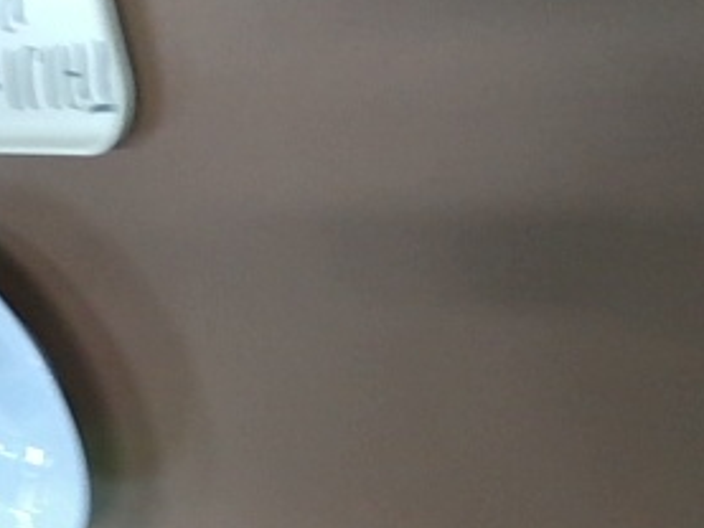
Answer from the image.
**Question:** Camera distance of the surface at (x=123, y=1)?
**Answer:** around 396 mm

**Question:** What's the depth of the surface at (x=110, y=519) in this frame?
**Answer:** around 577 mm

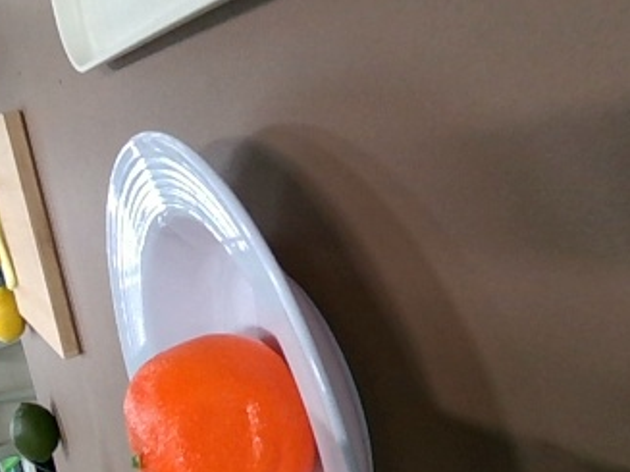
**Question:** Camera distance of the surface at (x=155, y=170)?
**Answer:** around 261 mm

**Question:** What's the depth of the surface at (x=463, y=209) in this frame?
**Answer:** around 175 mm

